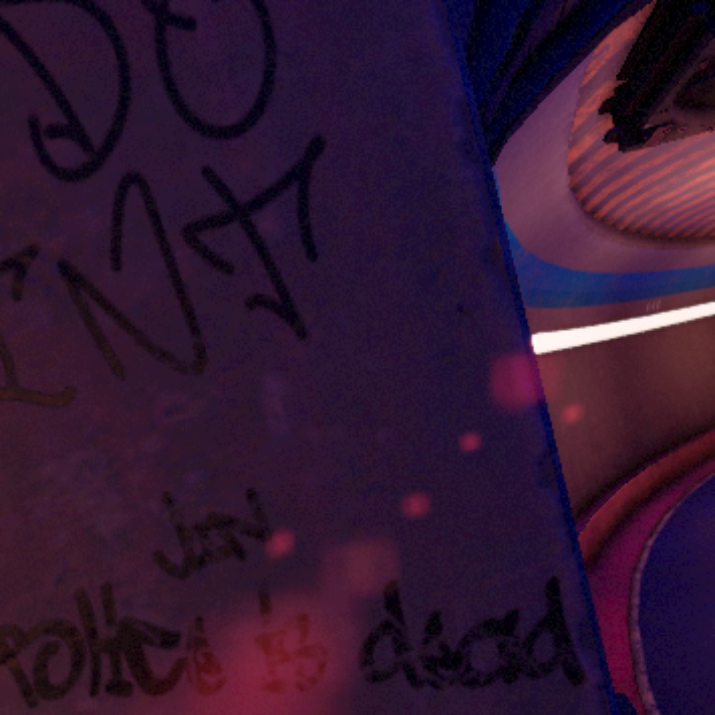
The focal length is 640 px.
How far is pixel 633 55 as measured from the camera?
11.0m

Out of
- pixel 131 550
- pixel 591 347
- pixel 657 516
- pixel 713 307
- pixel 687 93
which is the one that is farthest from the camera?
pixel 713 307

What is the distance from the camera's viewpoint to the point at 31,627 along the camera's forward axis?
2.19 metres

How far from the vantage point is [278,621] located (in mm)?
2090

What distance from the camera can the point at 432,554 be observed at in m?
2.04

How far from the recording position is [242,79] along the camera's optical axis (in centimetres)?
221

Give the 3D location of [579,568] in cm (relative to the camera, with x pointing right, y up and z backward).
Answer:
(74, -71, -199)

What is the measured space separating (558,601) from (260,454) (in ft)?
3.61

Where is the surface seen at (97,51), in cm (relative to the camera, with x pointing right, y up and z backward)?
(-75, 88, -226)

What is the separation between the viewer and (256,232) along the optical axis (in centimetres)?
217

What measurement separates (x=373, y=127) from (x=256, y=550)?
1387 mm

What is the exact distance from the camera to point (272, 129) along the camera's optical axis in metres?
2.19

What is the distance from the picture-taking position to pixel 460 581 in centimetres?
202

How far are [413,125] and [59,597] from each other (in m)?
1.90

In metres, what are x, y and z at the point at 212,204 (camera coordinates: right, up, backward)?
(-0.43, 0.45, -2.19)

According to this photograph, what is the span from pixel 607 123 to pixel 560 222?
3.63 metres

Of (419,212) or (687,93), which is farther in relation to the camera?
(687,93)

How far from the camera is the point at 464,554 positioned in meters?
2.03

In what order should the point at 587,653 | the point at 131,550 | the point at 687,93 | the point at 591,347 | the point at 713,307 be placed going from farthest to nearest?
the point at 713,307, the point at 591,347, the point at 687,93, the point at 131,550, the point at 587,653

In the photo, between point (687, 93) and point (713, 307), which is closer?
point (687, 93)

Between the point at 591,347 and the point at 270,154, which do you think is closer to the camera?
the point at 270,154

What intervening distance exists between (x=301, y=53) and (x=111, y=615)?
74.0 inches

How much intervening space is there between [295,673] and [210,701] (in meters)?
0.30
